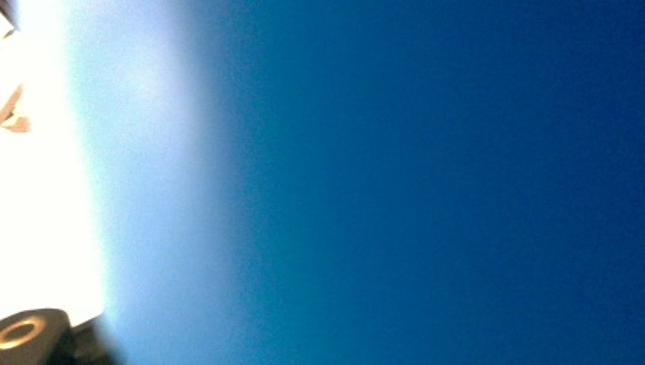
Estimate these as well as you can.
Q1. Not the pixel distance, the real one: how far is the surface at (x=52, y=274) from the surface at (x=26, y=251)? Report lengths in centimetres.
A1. 3.4 cm

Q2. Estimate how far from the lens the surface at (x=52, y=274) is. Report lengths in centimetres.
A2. 32.1 cm

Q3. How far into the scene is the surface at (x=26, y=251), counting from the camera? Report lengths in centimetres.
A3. 32.2 cm

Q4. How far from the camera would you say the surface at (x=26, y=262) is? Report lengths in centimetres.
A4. 31.6 cm

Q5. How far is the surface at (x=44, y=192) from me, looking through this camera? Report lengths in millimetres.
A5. 370 mm

